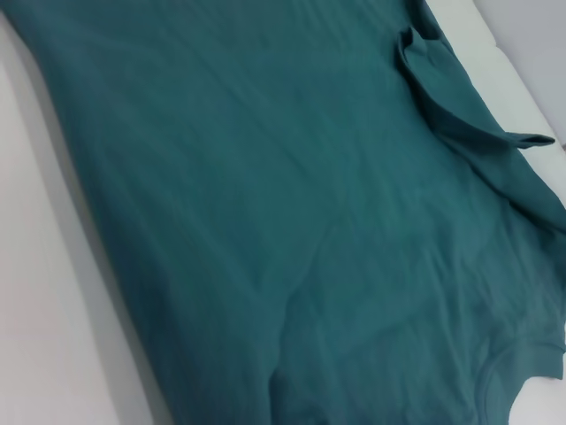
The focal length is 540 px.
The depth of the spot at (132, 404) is 6.9in.
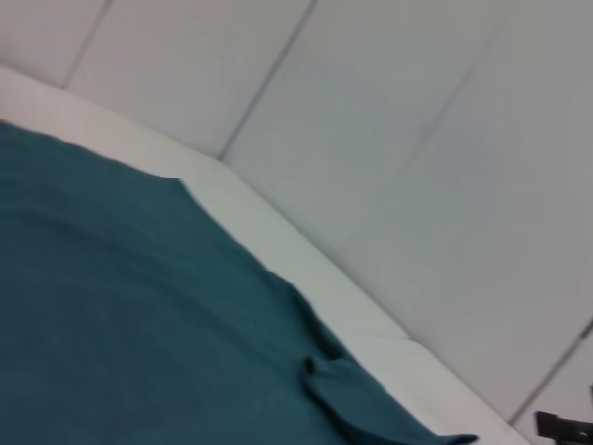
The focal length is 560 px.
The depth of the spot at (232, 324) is 20.2in.
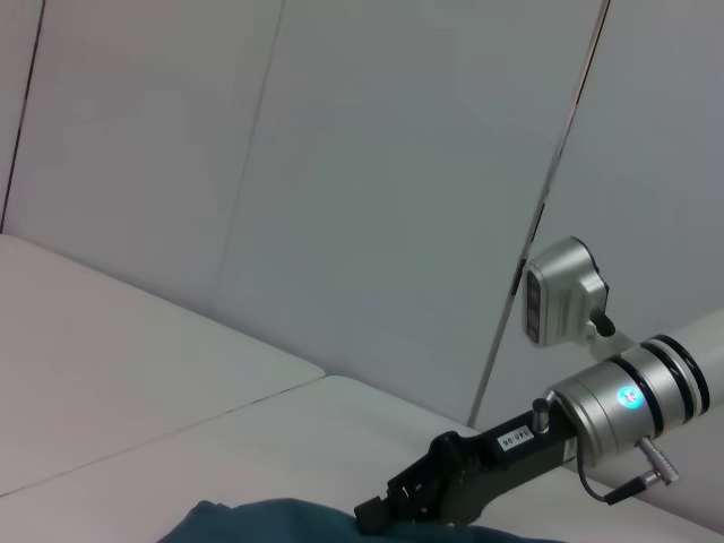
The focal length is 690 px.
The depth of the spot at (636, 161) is 28.5in.
